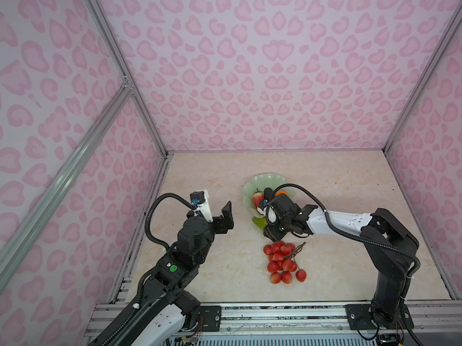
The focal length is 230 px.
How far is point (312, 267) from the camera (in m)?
0.855
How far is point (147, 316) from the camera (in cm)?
47.3
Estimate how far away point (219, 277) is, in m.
0.836
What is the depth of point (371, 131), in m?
1.187
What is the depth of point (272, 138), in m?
1.218
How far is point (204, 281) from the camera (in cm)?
82.4
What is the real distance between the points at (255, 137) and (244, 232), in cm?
49.6
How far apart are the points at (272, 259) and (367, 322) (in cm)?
35.1
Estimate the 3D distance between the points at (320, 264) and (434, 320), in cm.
37.7
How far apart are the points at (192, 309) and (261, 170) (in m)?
0.669
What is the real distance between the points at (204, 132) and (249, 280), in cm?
71.8
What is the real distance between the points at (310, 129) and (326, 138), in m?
0.109
